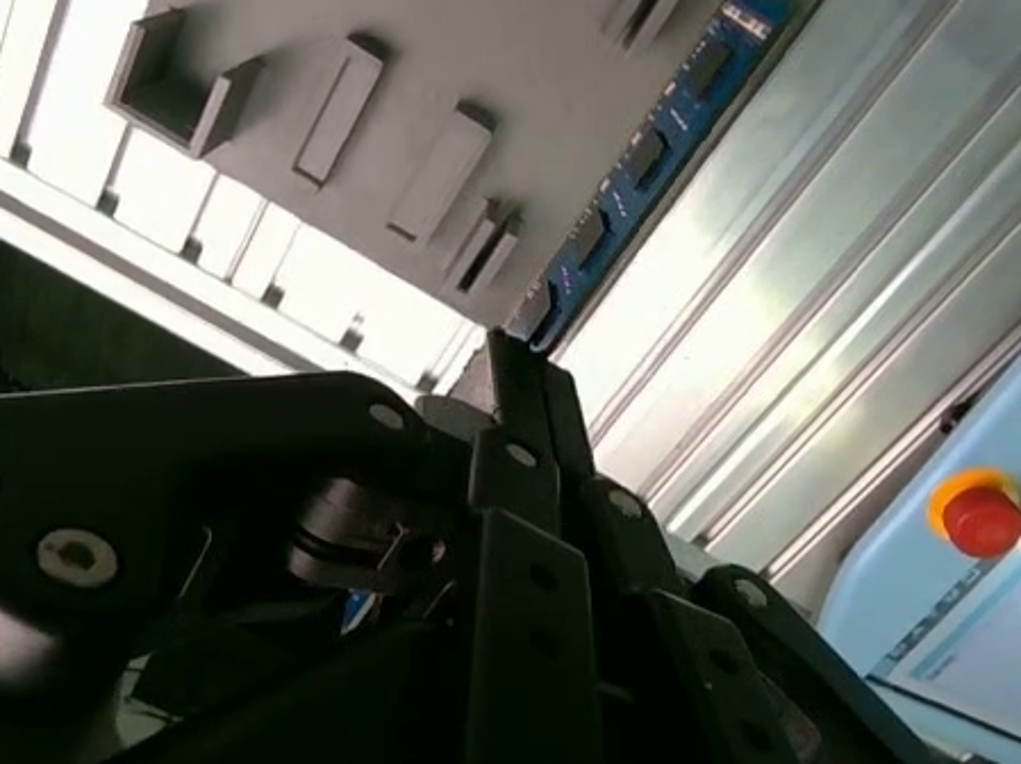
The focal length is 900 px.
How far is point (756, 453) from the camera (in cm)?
41.6
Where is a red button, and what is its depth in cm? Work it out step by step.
Position in the image: (985, 524)
Edge pixels: (957, 496), (1010, 549)
Size in pixels = sqrt((1010 - 957)^2 + (549 - 496)^2) = 75 px
Physical size ≈ 3.0 cm
Distance from the camera = focal length * physical size / size in pixels = 900 * 3.0 / 75 = 36.0 cm
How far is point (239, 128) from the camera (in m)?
0.354
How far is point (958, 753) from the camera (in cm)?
48.3
